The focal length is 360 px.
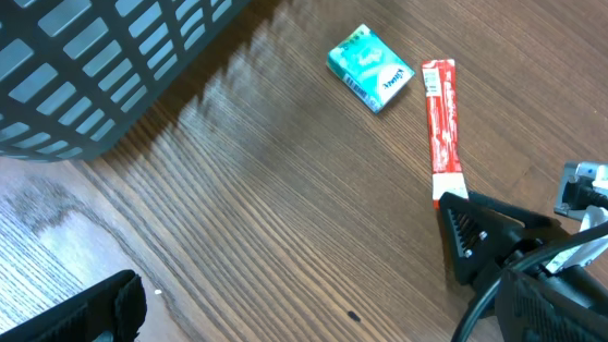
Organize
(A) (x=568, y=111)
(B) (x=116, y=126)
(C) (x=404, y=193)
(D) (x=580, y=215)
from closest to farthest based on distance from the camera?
(D) (x=580, y=215) → (B) (x=116, y=126) → (C) (x=404, y=193) → (A) (x=568, y=111)

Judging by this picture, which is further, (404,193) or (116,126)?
(404,193)

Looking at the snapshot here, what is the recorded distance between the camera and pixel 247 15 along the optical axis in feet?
1.20

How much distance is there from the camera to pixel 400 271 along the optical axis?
0.32m

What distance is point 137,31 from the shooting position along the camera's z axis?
225 mm

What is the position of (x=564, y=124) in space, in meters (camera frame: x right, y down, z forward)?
(0.289, -0.051, 0.373)

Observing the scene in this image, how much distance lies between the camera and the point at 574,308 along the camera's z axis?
0.226 feet

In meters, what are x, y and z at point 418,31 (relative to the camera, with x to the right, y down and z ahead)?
(0.128, -0.155, 0.382)

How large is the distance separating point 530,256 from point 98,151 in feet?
1.10

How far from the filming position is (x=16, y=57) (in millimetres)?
166

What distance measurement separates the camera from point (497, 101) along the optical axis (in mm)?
371

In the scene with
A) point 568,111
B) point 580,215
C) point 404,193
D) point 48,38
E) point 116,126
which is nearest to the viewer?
point 48,38

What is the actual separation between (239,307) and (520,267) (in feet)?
0.71

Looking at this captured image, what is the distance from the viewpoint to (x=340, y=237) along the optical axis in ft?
1.06

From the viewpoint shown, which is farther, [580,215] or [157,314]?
[157,314]

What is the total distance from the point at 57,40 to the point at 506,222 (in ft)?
0.97

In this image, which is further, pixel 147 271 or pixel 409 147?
pixel 409 147

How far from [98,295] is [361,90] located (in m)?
0.30

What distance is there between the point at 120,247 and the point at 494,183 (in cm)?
35.5

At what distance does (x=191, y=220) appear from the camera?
12.46 inches

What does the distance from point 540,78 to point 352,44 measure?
22.8 cm

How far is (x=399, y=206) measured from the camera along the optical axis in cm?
33.6

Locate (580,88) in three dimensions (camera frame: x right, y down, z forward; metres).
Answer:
(0.318, -0.095, 0.386)
